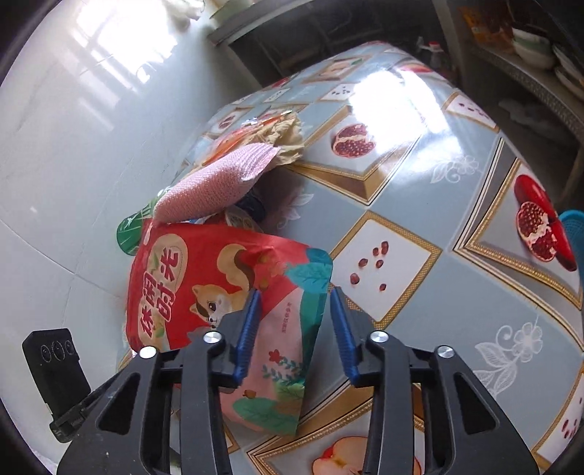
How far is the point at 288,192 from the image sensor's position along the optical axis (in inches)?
8.62

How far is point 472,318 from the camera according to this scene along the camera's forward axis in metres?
0.086

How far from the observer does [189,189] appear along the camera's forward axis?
0.441ft

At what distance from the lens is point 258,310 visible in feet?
0.327

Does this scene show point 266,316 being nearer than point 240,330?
No

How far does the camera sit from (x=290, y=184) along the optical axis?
0.223 m

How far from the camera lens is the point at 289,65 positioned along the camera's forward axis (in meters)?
1.199

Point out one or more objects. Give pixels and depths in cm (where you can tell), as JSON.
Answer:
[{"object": "fruit-print table", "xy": [420, 204], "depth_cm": 13.7}, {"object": "blue trash basket", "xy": [573, 233]}, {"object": "wall", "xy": [73, 127]}, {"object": "big red snack bag", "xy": [219, 289], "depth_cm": 11.9}]

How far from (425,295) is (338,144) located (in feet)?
0.565

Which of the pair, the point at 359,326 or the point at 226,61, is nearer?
the point at 359,326

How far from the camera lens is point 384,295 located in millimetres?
123

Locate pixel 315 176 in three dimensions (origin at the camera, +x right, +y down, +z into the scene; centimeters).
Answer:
(1.7, -5.8, 21.0)

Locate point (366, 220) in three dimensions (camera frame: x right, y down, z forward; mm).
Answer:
(50, -12, 156)

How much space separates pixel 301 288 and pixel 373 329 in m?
0.039

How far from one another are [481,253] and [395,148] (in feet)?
0.391

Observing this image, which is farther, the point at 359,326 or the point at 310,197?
the point at 310,197

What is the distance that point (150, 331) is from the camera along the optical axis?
0.442 feet

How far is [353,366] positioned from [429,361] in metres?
0.031
